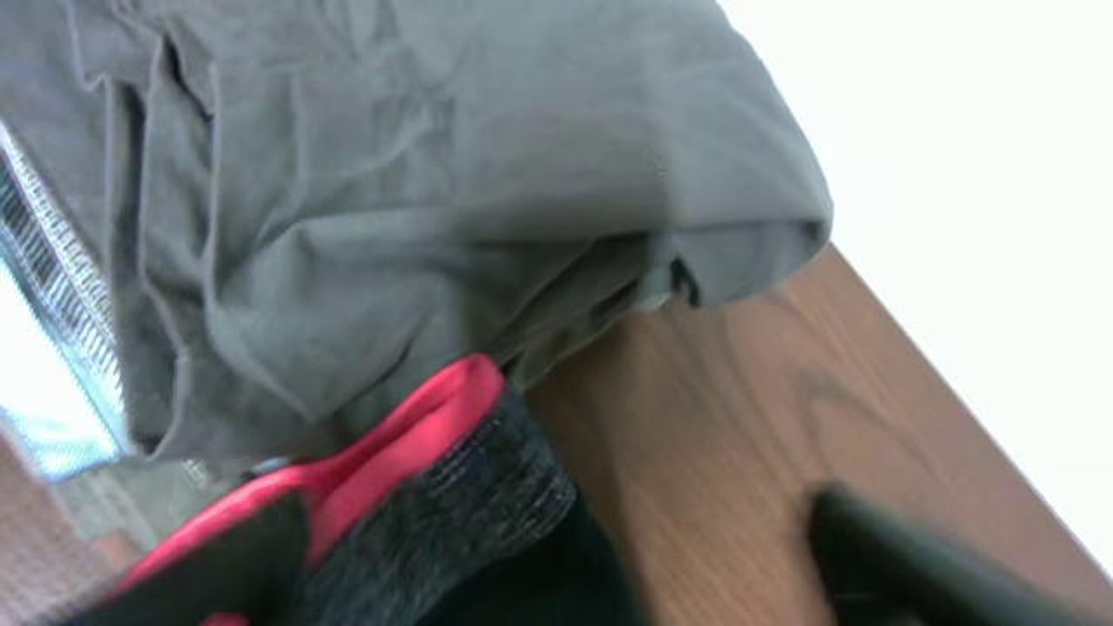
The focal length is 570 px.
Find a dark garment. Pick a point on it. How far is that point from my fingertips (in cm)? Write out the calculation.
Where the fingertips would meet: at (555, 513), depth ≈ 9.5 cm
Dark garment: at (385, 185), depth ≈ 16.6 cm
Ahead = object depth - fingertip depth = 16.6 - 9.5 = 7.1 cm
Right of the fingertips ≈ -5.1 cm
Down from the fingertips ≈ -7.2 cm
Distance = √(ahead² + right² + down²) = √(7.1² + (-5.1)² + (-7.2)²) = 11.3 cm
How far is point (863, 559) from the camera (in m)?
0.08
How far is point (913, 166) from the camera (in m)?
0.30
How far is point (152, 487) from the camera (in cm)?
15.3
